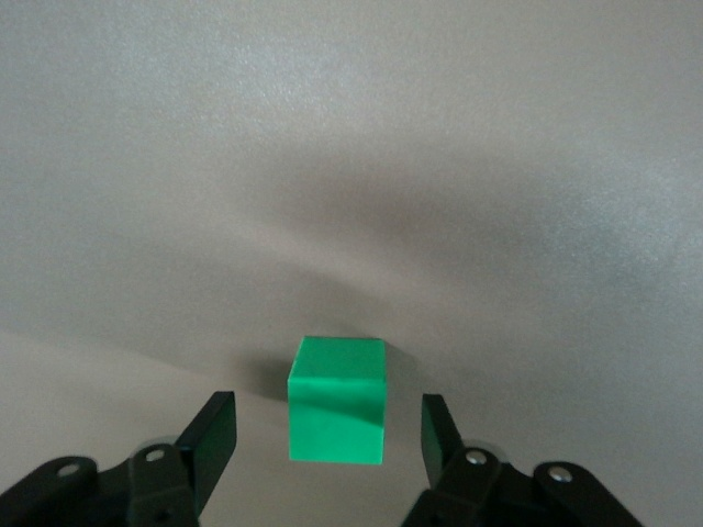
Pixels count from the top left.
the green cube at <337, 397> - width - 3.2 cm.
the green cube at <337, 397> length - 4.5 cm.
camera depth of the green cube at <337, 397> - 13.8 cm.
